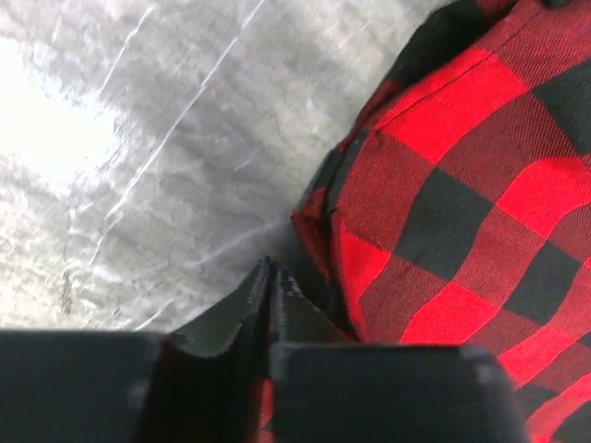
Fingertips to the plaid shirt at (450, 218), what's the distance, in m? 0.077 m
